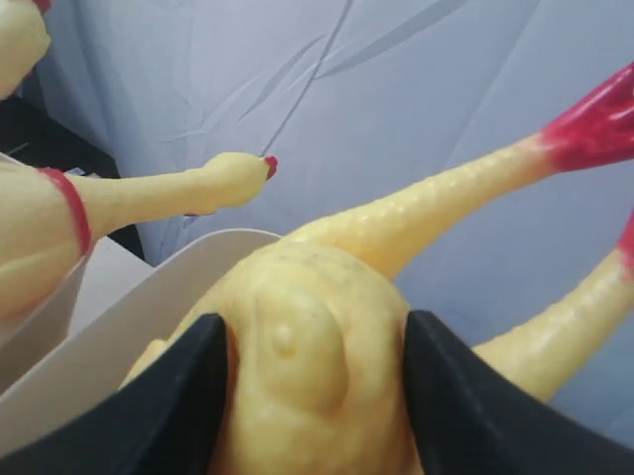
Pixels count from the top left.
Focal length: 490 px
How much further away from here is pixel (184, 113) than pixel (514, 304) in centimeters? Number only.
9.6

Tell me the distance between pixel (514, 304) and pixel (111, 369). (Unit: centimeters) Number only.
35.0

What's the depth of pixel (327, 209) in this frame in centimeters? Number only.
49.8

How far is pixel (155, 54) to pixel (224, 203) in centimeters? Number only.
30.6

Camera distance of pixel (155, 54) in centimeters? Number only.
53.3

